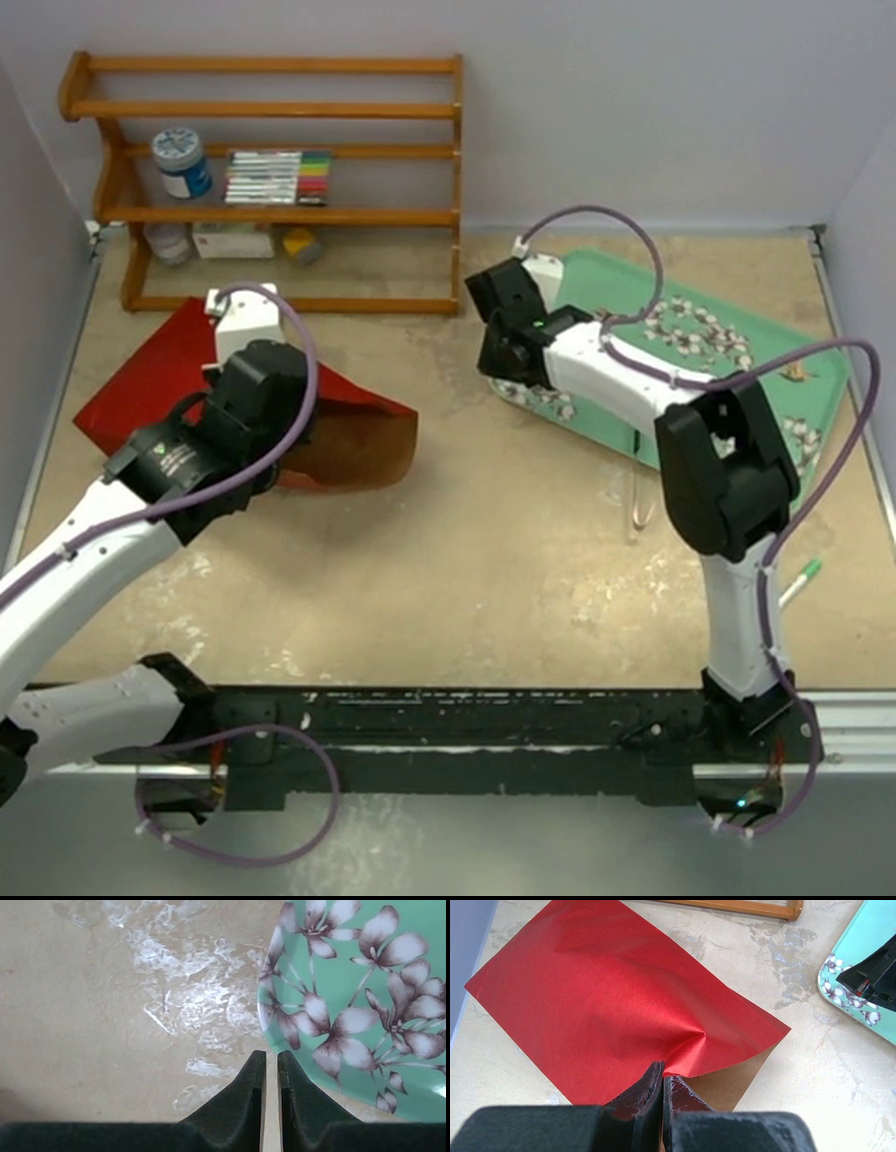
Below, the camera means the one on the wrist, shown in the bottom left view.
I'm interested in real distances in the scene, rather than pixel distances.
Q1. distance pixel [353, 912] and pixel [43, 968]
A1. 18.4 cm

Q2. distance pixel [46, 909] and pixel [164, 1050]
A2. 10.7 cm

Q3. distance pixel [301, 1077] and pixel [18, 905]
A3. 21.1 cm

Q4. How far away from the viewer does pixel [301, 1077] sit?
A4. 11.0 cm

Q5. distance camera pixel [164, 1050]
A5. 22.8 cm

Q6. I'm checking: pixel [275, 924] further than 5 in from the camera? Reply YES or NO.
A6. YES

